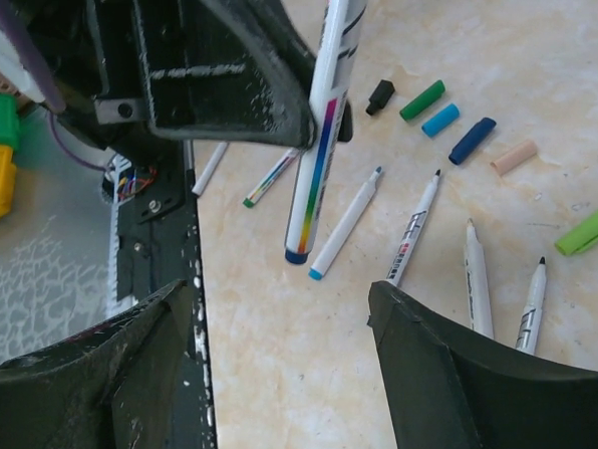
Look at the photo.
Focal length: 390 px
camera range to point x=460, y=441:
0.074 meters.
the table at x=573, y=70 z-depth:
0.303 meters.
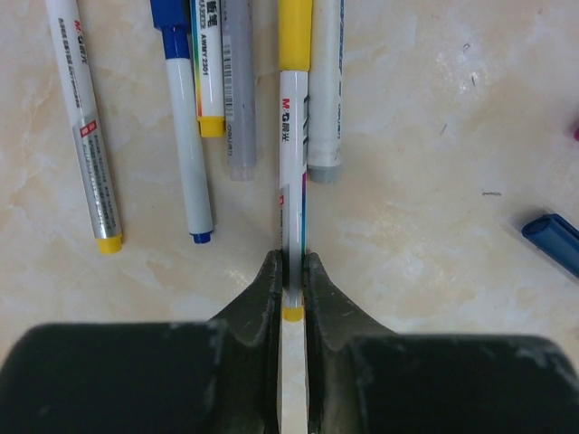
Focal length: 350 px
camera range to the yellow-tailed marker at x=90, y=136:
0.137 meters.
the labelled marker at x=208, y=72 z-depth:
0.127 meters.
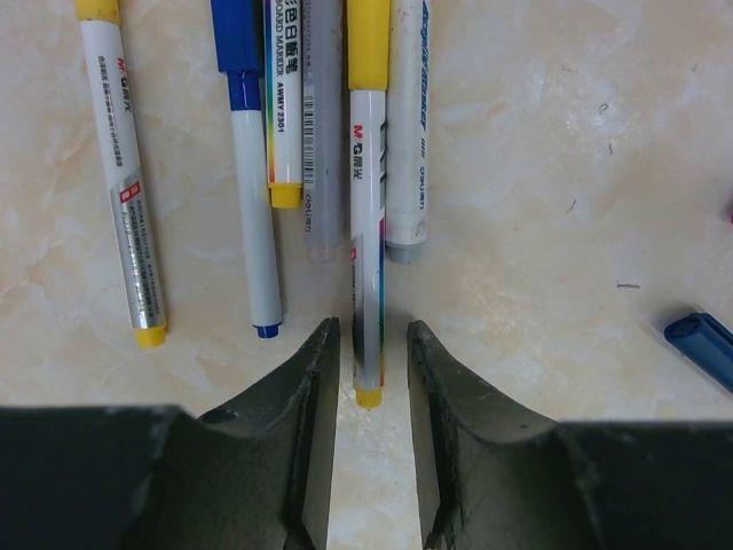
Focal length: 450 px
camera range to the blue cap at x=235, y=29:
0.121 meters.
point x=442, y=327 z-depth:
0.151 meters.
